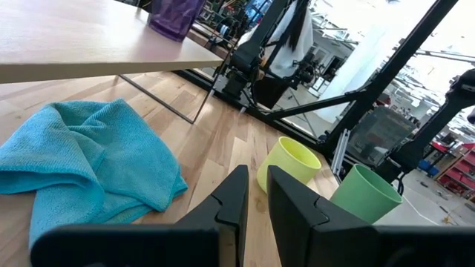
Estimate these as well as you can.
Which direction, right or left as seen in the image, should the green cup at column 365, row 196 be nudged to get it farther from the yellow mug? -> right
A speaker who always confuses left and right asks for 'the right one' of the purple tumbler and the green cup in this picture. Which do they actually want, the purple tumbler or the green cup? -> the purple tumbler
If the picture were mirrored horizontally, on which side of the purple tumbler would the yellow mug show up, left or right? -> left
